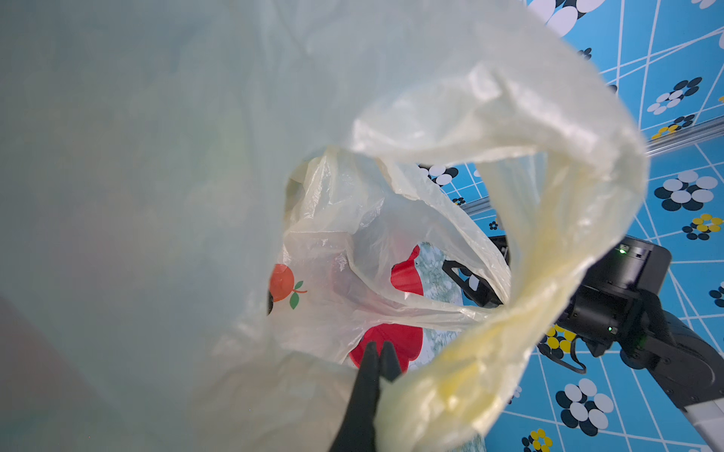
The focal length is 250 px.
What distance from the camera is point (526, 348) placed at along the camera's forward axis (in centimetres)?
5.2

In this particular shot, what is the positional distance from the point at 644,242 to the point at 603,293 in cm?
6.6

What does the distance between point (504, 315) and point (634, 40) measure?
770 millimetres

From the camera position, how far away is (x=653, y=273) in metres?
0.264

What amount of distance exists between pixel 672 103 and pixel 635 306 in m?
0.674

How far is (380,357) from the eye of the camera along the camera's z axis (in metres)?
0.064

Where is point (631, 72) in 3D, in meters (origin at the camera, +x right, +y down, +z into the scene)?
(0.574, -0.293, 0.569)

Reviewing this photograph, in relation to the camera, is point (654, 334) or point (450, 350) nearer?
point (450, 350)

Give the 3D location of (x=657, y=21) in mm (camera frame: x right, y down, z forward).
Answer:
(548, -347, 491)

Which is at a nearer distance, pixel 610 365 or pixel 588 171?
pixel 588 171

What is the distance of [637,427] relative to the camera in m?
0.562

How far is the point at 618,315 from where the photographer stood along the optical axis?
282 mm

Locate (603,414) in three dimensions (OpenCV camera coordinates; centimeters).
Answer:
(53.4, 45.3, 59.8)

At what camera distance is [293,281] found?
0.295 metres

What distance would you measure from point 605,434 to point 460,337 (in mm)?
866

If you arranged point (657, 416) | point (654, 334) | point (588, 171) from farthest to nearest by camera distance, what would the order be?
point (657, 416)
point (654, 334)
point (588, 171)

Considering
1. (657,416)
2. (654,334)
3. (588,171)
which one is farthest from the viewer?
(657,416)

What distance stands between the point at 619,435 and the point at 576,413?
0.077 metres

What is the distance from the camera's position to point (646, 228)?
0.676 m

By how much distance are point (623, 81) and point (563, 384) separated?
0.715 meters

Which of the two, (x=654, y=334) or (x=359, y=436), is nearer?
(x=359, y=436)

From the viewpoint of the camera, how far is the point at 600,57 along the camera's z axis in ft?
1.786

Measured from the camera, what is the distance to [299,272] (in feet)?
0.981
